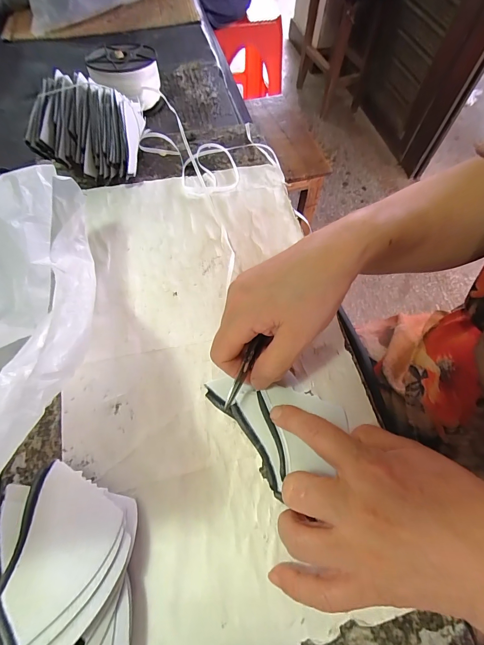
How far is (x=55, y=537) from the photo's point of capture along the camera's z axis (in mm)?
197

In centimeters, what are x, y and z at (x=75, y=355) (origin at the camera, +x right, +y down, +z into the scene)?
(-9.3, 1.8, 18.0)

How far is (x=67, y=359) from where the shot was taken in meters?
0.174

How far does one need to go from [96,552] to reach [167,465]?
6.7 centimetres

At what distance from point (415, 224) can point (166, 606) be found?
318mm

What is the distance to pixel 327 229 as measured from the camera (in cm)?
23.4

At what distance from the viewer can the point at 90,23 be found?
2.020ft

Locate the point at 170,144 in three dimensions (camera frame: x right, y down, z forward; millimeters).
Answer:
(-95, -235, 426)

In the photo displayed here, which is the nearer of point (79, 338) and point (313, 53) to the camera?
point (79, 338)

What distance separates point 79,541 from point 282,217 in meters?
0.338

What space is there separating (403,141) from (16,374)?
1.785m

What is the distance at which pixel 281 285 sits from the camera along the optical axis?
0.219m

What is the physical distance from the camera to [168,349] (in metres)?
0.292

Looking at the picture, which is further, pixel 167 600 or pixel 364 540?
pixel 167 600

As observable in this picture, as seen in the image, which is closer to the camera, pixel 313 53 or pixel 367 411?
pixel 367 411

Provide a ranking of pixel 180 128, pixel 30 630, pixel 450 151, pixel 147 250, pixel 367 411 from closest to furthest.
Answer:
pixel 30 630
pixel 367 411
pixel 147 250
pixel 180 128
pixel 450 151

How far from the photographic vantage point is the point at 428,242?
258 millimetres

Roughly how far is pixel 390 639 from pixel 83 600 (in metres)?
0.190

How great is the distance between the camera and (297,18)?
6.803 ft

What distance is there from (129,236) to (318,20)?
6.292 feet

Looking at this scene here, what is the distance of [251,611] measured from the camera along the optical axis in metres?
0.209

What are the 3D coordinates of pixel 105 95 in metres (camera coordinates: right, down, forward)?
(-0.147, -0.246, 0.348)

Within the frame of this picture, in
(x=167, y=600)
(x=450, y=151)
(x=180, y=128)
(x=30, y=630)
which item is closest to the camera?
(x=30, y=630)
